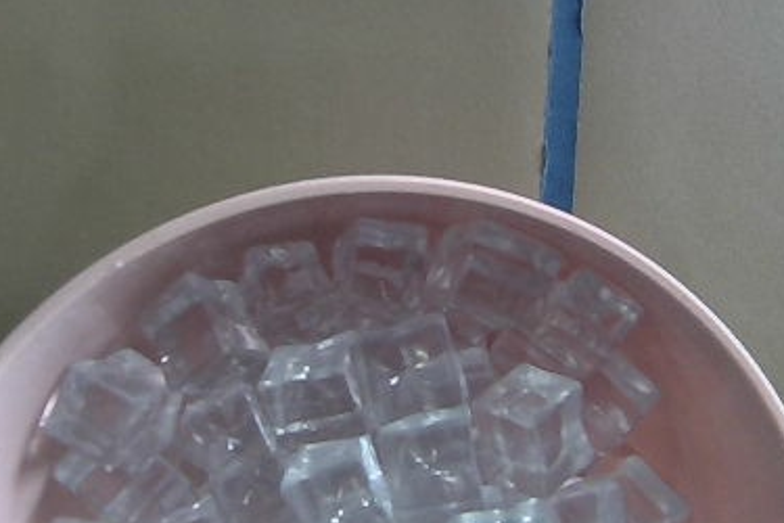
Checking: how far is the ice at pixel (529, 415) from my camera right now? 0.242 metres
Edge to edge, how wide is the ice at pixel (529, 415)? 0.027 metres
